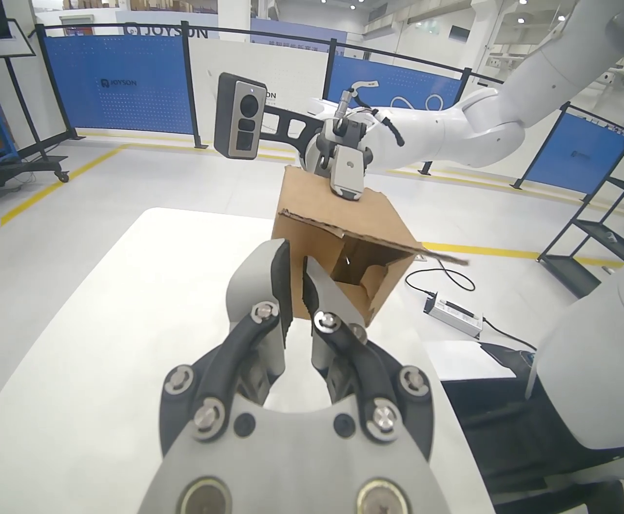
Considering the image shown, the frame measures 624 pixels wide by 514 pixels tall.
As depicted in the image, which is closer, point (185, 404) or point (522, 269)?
point (185, 404)

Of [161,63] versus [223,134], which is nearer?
[223,134]

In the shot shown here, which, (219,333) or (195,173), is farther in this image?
(195,173)

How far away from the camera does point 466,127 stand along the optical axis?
13.76 inches

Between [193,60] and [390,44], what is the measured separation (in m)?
3.506

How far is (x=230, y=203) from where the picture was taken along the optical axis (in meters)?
1.879

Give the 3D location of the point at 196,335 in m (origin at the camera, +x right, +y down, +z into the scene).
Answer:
(-0.155, 0.113, 0.351)

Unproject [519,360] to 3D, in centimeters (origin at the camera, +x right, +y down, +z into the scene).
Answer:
(66.7, 29.9, 65.5)

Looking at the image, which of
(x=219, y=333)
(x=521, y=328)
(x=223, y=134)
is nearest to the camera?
(x=223, y=134)

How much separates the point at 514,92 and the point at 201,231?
0.631 m

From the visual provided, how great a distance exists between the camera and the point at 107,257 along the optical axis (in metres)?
0.440

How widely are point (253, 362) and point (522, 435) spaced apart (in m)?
0.810

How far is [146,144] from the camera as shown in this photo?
8.915 ft

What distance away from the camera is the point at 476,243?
1.854 metres

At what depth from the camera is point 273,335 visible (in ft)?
0.274

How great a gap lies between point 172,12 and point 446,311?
14.474 feet

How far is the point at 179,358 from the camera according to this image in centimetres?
32.0

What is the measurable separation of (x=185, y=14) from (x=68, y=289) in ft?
11.965

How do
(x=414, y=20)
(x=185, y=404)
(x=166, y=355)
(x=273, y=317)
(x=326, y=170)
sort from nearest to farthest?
(x=185, y=404) < (x=273, y=317) < (x=326, y=170) < (x=166, y=355) < (x=414, y=20)

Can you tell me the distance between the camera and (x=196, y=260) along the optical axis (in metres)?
0.471

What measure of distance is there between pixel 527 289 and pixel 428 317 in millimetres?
907

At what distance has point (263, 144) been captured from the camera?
9.341ft

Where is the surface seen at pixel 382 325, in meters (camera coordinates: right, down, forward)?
(0.153, 0.117, 0.420)
